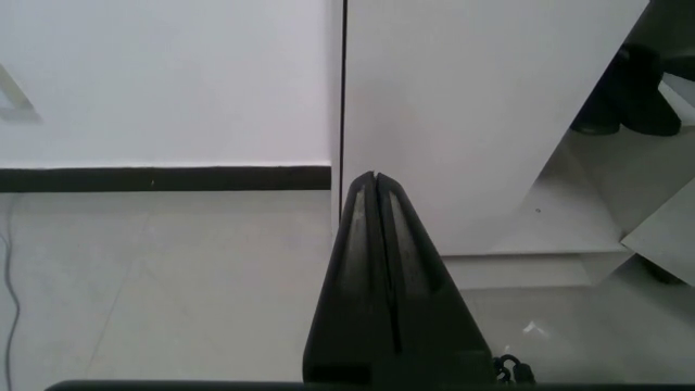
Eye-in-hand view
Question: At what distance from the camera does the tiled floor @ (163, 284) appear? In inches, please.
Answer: The depth is 24.0 in.

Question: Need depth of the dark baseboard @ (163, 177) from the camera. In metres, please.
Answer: Depth: 0.682 m.

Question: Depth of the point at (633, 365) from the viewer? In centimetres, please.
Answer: Roughly 56.4 cm.

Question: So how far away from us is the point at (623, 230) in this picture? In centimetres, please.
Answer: Its depth is about 53.8 cm.

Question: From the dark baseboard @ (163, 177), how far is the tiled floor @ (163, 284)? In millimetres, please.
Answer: Around 205 mm, point to point.

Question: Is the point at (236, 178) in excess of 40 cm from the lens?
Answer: Yes.

